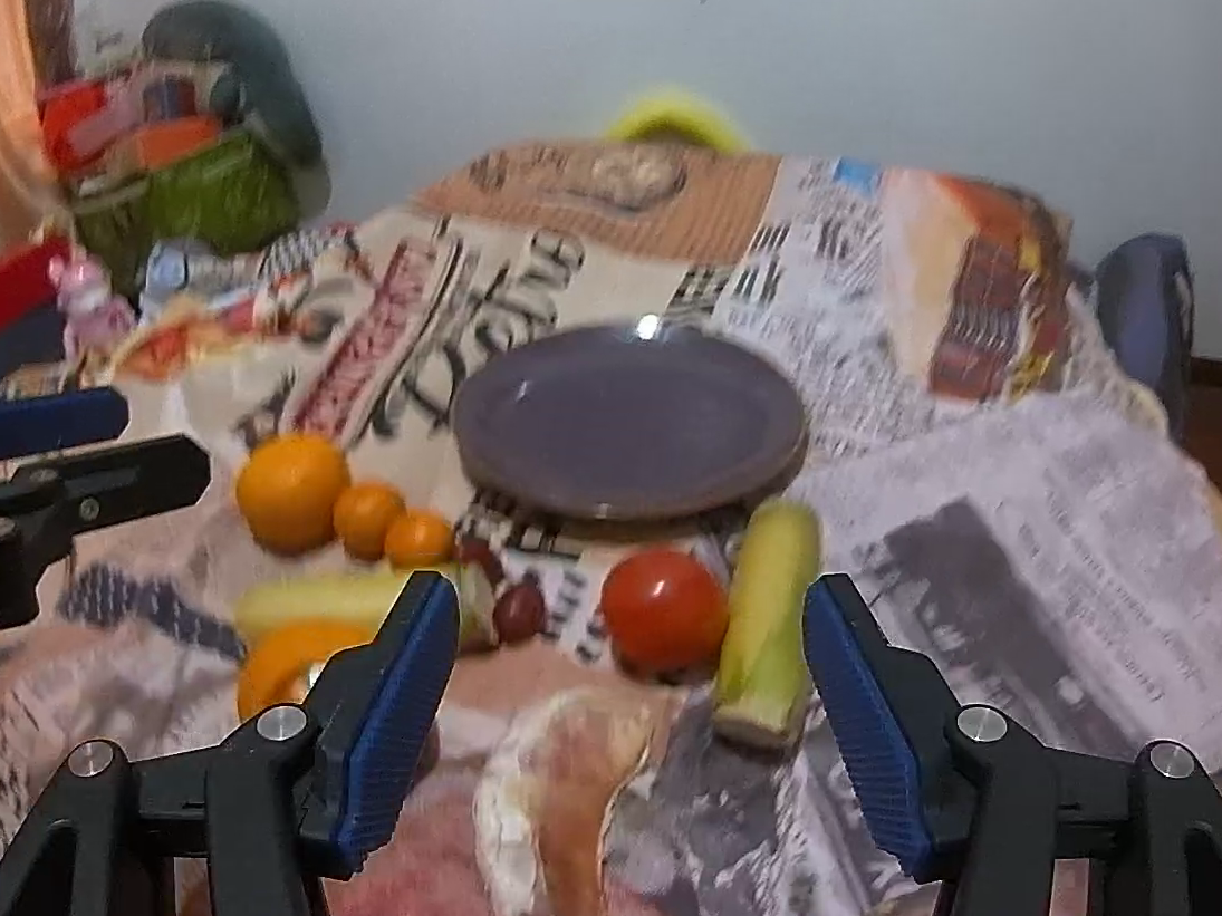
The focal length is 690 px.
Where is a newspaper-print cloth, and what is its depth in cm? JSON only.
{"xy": [996, 483], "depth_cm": 32.8}
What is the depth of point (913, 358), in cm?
42.7
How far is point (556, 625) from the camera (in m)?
0.277
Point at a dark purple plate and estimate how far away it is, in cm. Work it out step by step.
Pixel: (643, 418)
Endpoints: (459, 451), (796, 393)
Span in the image = √((796 - 459)² + (451 - 393)²) = 342 px
Real span ≈ 18.9 cm
Depth = focal length · real span / span in the image = 690 · 18.9 / 342 = 38.1 cm
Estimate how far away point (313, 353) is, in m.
0.451
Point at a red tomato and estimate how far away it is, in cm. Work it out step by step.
Pixel: (661, 599)
Endpoints: (647, 550), (684, 669)
Span in the image = √((684 - 647)² + (669 - 550)²) = 125 px
Real span ≈ 4.7 cm
Depth = focal length · real span / span in the image = 690 · 4.7 / 125 = 25.9 cm
